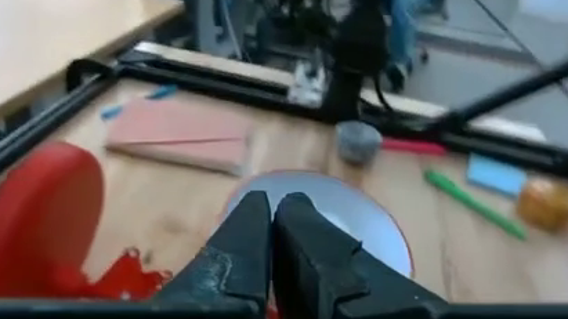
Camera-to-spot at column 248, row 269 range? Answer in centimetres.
6.7
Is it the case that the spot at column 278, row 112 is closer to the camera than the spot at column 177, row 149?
No.
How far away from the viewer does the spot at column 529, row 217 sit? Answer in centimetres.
58.9
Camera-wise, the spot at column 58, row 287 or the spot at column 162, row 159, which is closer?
spot at column 58, row 287
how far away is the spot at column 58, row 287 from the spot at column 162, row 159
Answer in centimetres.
26.1
